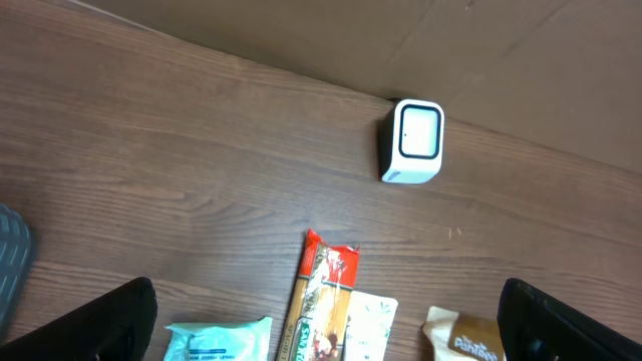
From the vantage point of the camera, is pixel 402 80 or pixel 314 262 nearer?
pixel 314 262

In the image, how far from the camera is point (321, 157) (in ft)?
1.801

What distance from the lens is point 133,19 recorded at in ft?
1.764

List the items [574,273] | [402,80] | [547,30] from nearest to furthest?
1. [547,30]
2. [402,80]
3. [574,273]

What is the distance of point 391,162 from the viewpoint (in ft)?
1.692

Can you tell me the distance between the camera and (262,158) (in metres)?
0.522

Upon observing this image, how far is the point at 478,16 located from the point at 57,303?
65.2 centimetres

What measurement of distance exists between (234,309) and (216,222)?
0.125m

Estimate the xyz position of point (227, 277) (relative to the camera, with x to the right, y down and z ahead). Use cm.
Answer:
(-13.5, 13.5, 45.8)

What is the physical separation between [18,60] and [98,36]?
111 millimetres

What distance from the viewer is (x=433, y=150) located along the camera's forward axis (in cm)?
52.8

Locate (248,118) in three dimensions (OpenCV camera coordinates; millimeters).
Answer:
(-122, -103, 537)

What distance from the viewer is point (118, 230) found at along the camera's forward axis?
0.441 m

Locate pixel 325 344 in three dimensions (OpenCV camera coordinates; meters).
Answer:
(0.004, 0.218, 0.434)

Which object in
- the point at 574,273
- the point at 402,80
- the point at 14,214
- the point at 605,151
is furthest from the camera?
the point at 605,151

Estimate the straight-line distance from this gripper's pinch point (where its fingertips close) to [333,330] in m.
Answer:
0.389

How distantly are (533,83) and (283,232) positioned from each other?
18.44 inches

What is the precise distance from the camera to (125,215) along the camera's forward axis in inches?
17.65

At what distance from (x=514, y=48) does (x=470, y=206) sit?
0.271m

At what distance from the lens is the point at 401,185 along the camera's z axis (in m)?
0.574

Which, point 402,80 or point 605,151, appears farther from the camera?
point 605,151

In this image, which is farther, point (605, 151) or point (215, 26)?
point (605, 151)

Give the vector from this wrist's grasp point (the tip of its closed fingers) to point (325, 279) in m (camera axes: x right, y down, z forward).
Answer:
(0.005, 0.104, 0.363)

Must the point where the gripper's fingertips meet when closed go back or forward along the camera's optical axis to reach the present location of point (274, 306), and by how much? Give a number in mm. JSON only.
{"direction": "forward", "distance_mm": 368}

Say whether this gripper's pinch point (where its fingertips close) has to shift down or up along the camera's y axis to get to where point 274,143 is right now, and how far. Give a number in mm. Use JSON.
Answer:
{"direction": "up", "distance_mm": 96}

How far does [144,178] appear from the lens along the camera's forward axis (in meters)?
0.468

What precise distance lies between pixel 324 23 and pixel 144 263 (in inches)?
16.74
